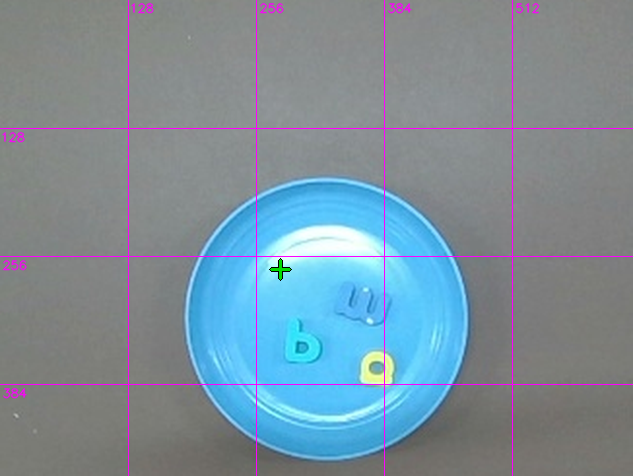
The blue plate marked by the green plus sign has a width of 19.9cm.
